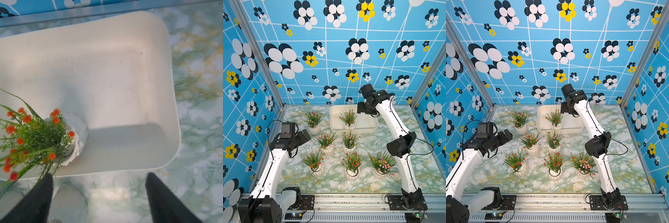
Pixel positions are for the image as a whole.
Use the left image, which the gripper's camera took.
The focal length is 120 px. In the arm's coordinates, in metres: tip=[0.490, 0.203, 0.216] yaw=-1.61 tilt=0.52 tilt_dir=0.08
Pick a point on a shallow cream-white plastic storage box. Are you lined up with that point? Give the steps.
Shallow cream-white plastic storage box: pixel (103, 73)
Going straight down, the gripper lands at: (102, 136)
Gap right in the image ≈ 0.003 m
Gap up in the image ≈ 0.140 m
Image right, in the arm's axes = (cos(yaw), sin(yaw)) = (cos(-1.61), sin(-1.61)) = (-0.039, -0.999)
Image up, in the arm's axes = (-sin(yaw), cos(yaw)) = (0.999, -0.039)
Move = gap right × image right + gap up × image up = 0.003 × (-0.039, -0.999) + 0.140 × (0.999, -0.039) = (0.140, -0.008) m
Target = tip + move = (0.490, 0.203) + (0.140, -0.008) = (0.630, 0.195) m
Distance to move = √(0.140² + (-0.008)²) = 0.140 m
Lined up (within 0.02 m)? 0.140 ≥ 0.02, so no
